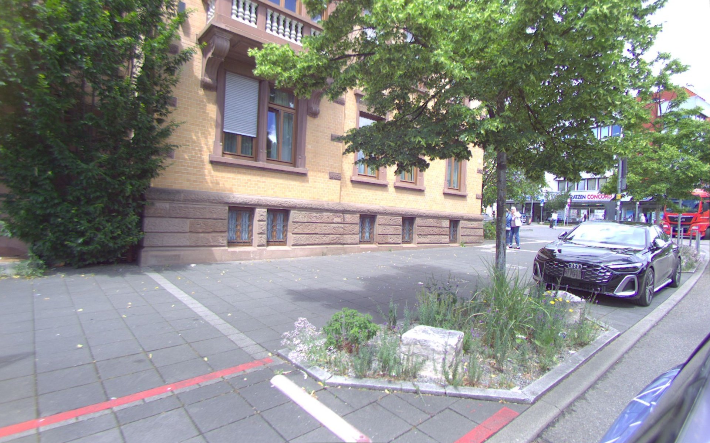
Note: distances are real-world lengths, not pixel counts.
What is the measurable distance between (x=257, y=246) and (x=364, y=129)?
5.58 m

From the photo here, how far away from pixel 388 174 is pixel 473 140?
28.6 ft

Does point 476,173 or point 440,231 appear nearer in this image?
point 440,231

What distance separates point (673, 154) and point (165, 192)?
47.5 ft

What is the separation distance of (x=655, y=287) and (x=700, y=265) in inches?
276

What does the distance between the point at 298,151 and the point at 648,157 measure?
11996 mm

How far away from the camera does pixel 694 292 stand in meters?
7.75

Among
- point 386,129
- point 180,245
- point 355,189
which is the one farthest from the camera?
point 355,189

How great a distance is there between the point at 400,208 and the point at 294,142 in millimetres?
4496

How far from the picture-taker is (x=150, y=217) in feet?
24.9

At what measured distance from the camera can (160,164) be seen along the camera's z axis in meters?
7.60

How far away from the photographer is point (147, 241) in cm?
756

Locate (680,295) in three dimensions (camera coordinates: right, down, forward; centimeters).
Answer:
(652, 149, 724)

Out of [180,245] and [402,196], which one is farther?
[402,196]

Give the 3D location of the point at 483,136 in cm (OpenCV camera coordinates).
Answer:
(131, -77, 360)

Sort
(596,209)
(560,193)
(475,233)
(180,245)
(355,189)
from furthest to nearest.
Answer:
(596,209) > (560,193) > (475,233) > (355,189) > (180,245)

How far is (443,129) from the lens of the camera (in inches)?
163

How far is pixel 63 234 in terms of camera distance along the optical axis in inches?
279

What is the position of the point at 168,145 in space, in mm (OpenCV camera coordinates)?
(-3706, -1412, 7461)

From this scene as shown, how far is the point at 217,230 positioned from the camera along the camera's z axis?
852 cm

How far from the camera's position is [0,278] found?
5961 millimetres

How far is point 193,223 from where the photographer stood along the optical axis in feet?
26.8

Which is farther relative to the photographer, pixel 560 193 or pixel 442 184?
pixel 560 193
